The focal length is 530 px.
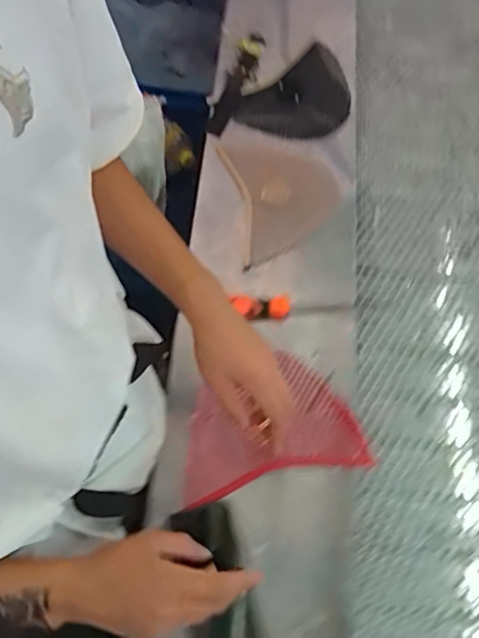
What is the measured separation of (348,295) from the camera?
2.459 ft

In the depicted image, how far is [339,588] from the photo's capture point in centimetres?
59.9

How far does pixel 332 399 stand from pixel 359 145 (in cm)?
44.7

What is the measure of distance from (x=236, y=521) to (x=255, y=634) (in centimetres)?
11.7

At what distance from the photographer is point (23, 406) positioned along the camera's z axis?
32.5 cm

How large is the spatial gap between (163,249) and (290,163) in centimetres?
41.6

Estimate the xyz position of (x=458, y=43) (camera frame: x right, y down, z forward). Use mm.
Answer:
(407, -513, 981)

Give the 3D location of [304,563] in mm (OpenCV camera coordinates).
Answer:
(75, 283, 605)

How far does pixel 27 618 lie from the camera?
420mm

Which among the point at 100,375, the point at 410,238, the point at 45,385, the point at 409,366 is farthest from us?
the point at 410,238

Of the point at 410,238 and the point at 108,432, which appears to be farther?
the point at 410,238

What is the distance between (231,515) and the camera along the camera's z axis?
617mm

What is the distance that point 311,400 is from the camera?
689 millimetres

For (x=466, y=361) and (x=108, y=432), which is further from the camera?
(x=466, y=361)

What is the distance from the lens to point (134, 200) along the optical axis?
0.484m

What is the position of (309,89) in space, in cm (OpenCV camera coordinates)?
(11.7, -38.3, 88.2)

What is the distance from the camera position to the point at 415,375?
2.400 feet

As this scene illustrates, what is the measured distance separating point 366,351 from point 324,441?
5.71 inches

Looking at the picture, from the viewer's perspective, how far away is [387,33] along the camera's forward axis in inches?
40.50

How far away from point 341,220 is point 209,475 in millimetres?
414

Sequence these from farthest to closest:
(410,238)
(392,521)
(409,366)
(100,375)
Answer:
(410,238) → (409,366) → (392,521) → (100,375)

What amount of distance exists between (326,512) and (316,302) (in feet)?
0.940

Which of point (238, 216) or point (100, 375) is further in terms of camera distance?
point (238, 216)
